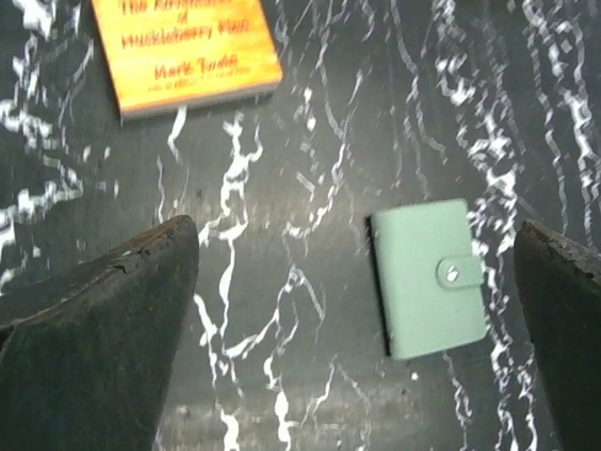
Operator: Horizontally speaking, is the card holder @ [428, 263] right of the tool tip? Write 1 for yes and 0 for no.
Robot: 1
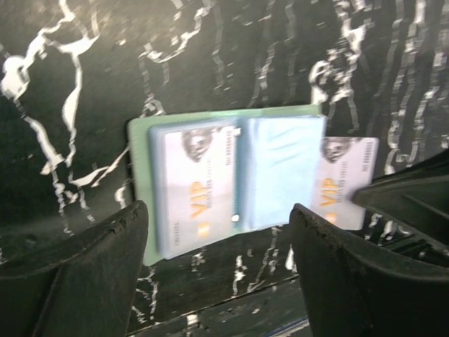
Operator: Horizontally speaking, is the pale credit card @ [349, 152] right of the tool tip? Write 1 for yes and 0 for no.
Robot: 1
